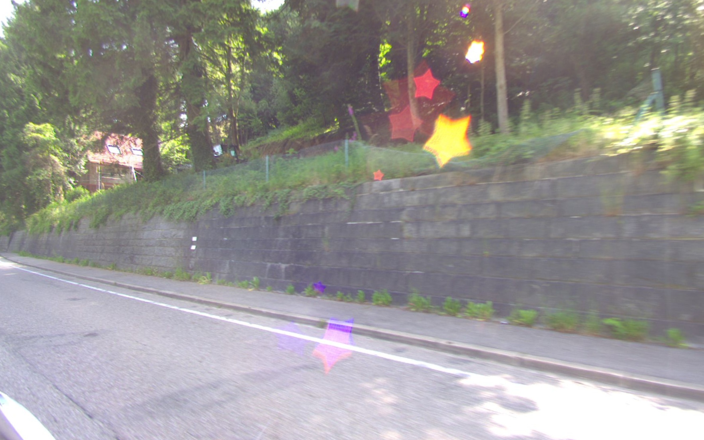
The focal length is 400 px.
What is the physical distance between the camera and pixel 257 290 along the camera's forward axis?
32.2 feet

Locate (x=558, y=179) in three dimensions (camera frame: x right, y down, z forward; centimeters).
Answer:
(305, -59, 598)

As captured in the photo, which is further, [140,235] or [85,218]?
[85,218]

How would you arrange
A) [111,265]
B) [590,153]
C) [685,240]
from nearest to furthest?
[685,240]
[590,153]
[111,265]

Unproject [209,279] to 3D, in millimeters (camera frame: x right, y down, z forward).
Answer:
(-4070, 1661, 11340)

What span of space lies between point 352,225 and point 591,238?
4.31 metres

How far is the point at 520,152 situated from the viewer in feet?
21.1

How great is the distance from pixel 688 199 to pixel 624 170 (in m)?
0.77

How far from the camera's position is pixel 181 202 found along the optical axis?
45.5 ft

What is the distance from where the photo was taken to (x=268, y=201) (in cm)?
1029

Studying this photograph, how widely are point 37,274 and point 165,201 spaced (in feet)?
32.3

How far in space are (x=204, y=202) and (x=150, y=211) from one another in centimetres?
397

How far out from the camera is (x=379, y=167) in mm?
8683

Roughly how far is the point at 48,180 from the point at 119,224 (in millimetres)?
25200

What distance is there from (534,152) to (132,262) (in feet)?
48.4

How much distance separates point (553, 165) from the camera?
6.13 meters

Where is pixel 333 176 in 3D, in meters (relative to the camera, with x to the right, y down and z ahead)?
(-0.41, -0.96, 9.09)

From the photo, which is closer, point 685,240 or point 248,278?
point 685,240

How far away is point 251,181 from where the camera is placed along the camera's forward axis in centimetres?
1202

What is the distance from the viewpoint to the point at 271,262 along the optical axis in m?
9.70

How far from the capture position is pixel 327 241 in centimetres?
875

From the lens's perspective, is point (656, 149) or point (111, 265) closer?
point (656, 149)

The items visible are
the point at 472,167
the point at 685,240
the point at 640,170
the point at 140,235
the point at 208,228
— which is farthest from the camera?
the point at 140,235
